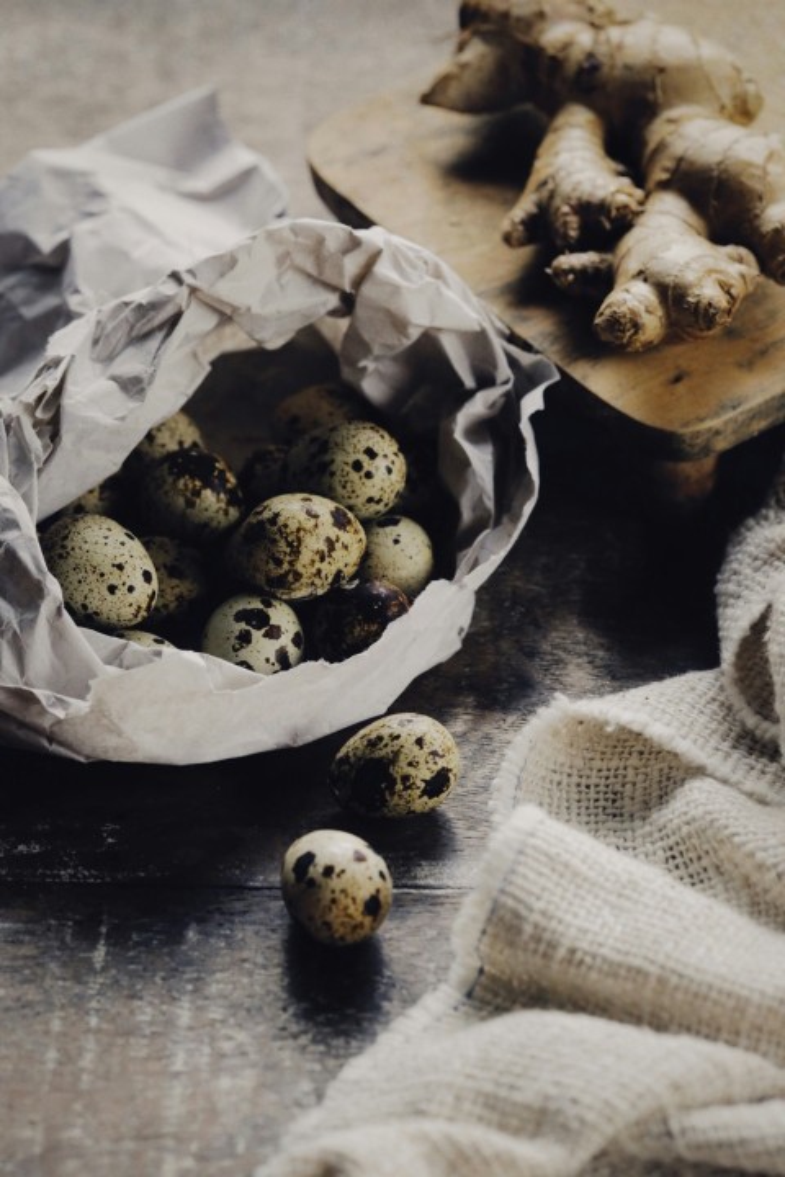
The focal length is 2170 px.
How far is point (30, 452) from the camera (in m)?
0.505
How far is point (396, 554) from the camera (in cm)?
53.7
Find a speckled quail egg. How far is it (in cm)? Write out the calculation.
Location: (296, 546)
Edge pixels: (226, 556), (363, 538)
Apparent span = sqrt((363 - 226)^2 + (556 - 538)^2) = 138 px
Real span: about 3.3 cm
Distance from the camera = focal length * real span / apparent span = 2170 * 3.3 / 138 = 51.9 cm
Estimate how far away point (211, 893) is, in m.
0.487
